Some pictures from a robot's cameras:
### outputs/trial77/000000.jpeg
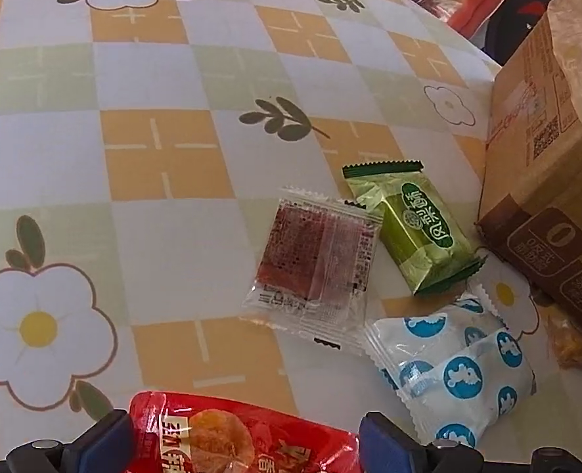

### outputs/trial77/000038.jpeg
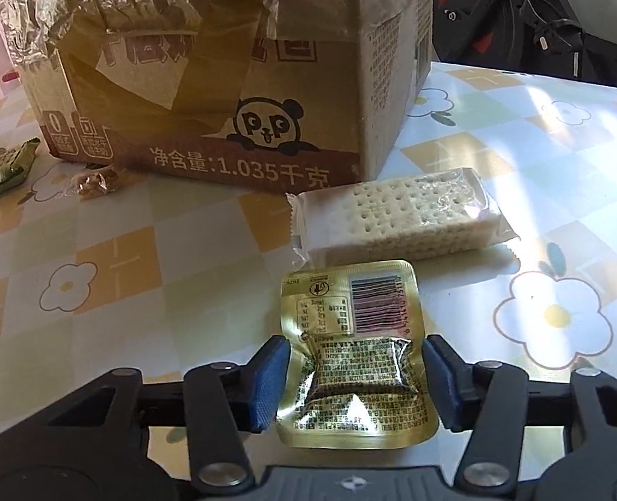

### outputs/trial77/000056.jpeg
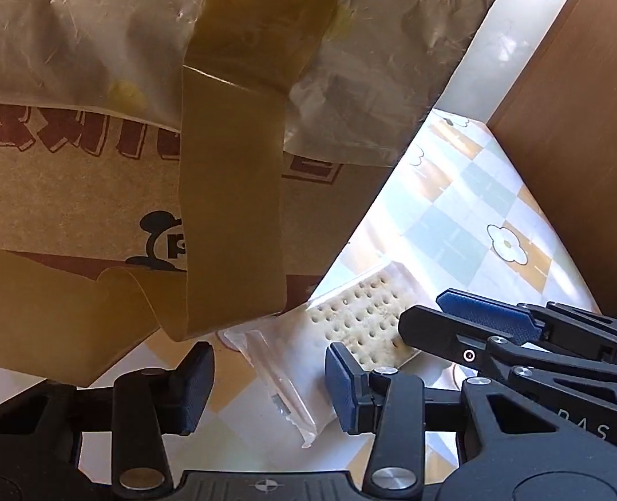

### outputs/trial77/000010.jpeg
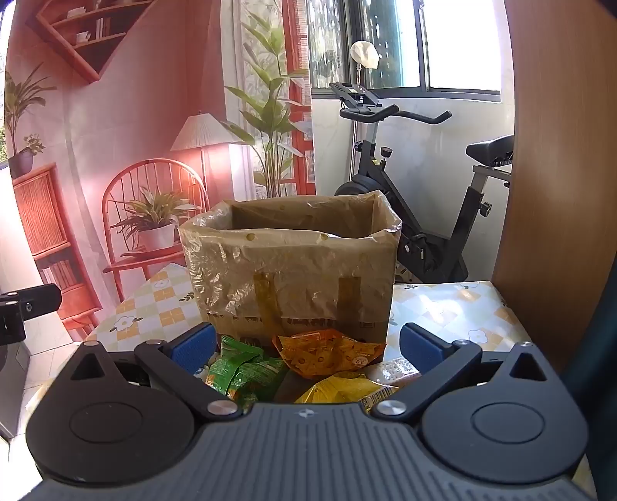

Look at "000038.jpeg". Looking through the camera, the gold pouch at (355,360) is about fourteen centimetres away.
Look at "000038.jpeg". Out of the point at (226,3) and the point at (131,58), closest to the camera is the point at (226,3).
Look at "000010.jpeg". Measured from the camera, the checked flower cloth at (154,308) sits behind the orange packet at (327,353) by twenty-seven centimetres.
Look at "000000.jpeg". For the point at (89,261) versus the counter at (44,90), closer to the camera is the point at (89,261).
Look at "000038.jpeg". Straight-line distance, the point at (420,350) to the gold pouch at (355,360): two centimetres.
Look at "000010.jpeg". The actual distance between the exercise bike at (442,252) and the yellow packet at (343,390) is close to ninety-eight centimetres.
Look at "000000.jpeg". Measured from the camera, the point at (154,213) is twenty centimetres away.
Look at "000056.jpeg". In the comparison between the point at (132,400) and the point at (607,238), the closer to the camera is the point at (132,400).
